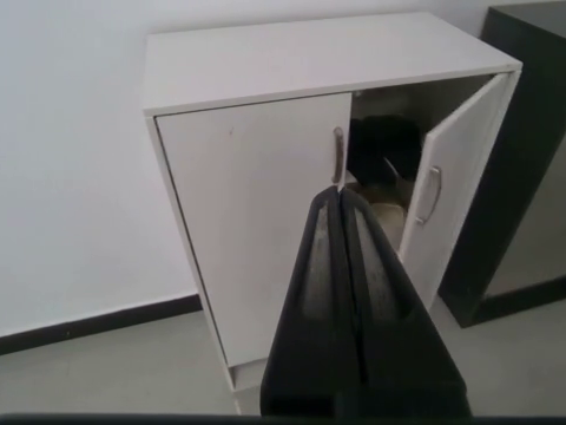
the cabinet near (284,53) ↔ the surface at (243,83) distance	11.2 centimetres
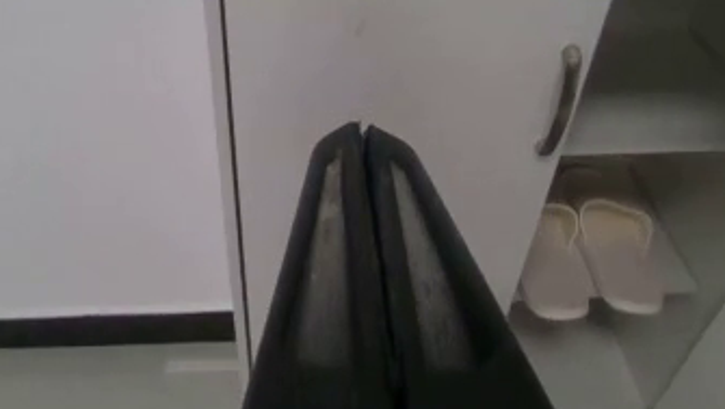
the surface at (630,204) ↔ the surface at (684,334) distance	15.6 centimetres
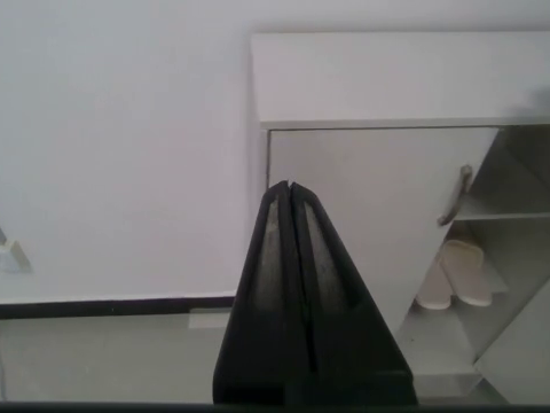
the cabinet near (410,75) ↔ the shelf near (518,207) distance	32.7 centimetres
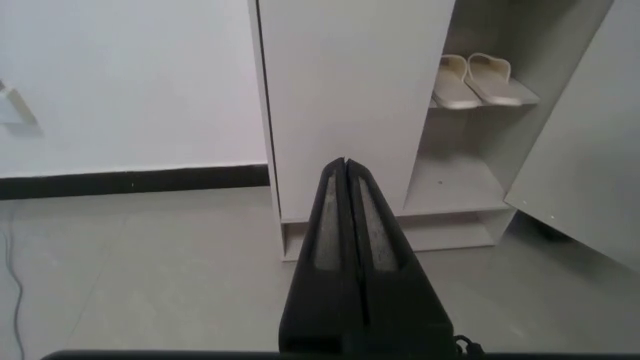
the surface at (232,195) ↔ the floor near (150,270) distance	26.5 centimetres
